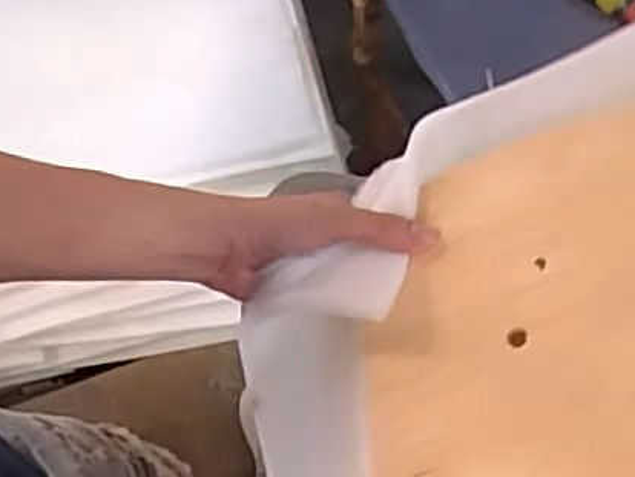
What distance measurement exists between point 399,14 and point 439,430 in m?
0.970

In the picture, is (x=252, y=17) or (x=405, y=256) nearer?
(x=405, y=256)

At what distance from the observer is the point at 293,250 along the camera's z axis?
52.6 cm

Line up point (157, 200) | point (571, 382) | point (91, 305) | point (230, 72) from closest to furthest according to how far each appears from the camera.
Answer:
point (571, 382) → point (157, 200) → point (230, 72) → point (91, 305)

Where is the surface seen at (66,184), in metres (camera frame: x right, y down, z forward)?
(-0.128, -0.027, 0.484)

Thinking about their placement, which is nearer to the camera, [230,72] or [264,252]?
[264,252]

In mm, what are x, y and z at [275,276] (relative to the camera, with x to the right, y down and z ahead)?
(-23, 22, 517)

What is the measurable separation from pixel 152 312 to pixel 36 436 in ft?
2.868

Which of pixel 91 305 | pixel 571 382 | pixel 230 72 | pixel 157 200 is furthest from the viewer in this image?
pixel 91 305

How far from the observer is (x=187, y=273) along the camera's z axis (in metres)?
0.534

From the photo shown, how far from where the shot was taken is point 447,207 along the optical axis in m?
0.530

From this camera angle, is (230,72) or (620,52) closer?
(620,52)

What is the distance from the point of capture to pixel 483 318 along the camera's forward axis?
493 mm

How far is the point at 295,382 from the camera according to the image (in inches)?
21.65

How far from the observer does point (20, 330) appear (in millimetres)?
1450

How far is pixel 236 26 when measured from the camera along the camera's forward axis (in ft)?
3.967

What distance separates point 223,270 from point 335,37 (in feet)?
5.255

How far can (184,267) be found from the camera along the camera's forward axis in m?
0.529

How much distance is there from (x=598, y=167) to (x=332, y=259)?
6.32 inches

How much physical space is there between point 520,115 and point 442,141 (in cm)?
5.4

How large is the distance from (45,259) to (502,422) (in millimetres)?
252

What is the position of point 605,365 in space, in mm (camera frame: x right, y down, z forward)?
(148, 66, 447)

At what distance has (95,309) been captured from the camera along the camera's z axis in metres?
1.442
